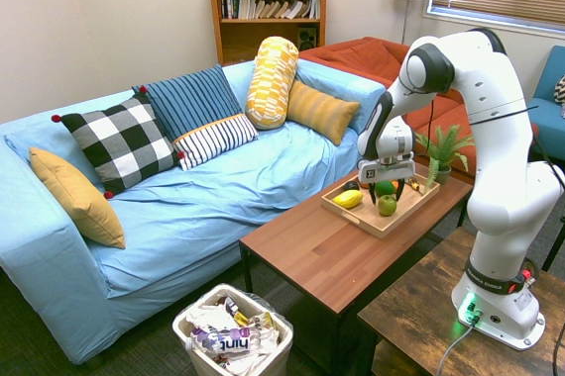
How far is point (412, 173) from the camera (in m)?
1.376
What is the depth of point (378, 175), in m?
1.360
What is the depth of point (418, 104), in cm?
102.5
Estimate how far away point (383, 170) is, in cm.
135.4
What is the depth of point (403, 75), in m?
1.008
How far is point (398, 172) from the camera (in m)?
1.367
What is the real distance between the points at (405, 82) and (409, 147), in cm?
25.1
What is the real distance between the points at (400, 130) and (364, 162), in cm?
19.6
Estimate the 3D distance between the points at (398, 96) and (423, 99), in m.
0.064
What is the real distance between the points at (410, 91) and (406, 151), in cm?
25.2
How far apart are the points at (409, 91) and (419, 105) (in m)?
0.051
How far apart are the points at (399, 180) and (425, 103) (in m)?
0.410
